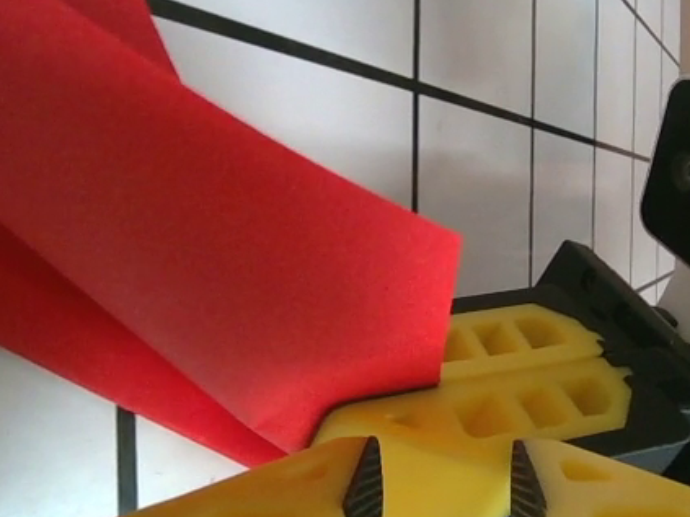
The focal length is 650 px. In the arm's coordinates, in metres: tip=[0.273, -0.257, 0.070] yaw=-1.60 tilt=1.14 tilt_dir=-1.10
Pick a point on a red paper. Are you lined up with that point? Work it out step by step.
Red paper: pixel (286, 286)
Spot straight below the gripper: (178, 413)
Offset right in the image ~ -0.003 m
Offset up in the image ~ 0.025 m
Image right, in the arm's axes = (cos(yaw), sin(yaw)) = (cos(-1.60), sin(-1.60)) = (-0.029, -1.000)
Image up, in the arm's axes = (-sin(yaw), cos(yaw)) = (1.000, -0.029)
Move = offset right * image right + offset up * image up = -0.003 * (-0.029, -1.000) + 0.025 * (1.000, -0.029) = (0.025, 0.002) m
Target = tip + move = (0.273, -0.257) + (0.025, 0.002) = (0.298, -0.255) m
Length of the move = sqrt(0.025**2 + 0.002**2) = 0.025 m
Lined up (within 0.02 m)? 0.025 >= 0.02, so no
